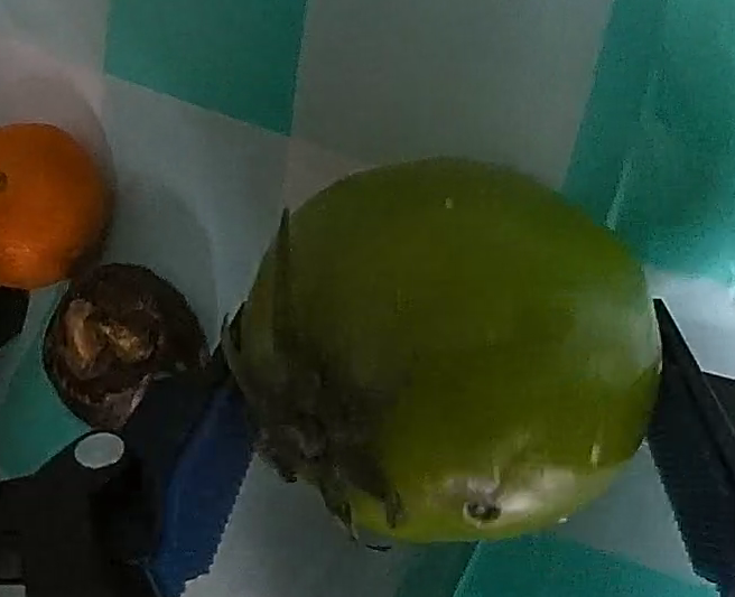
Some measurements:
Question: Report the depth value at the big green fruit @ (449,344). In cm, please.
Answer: 7.8 centimeters

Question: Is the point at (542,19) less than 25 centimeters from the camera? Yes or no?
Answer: yes

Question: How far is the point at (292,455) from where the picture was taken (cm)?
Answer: 8.8 centimeters

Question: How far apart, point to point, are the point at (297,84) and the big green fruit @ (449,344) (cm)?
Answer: 7.3 centimeters

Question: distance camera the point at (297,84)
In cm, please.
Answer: 13.0 centimeters

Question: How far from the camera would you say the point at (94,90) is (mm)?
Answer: 156 millimeters

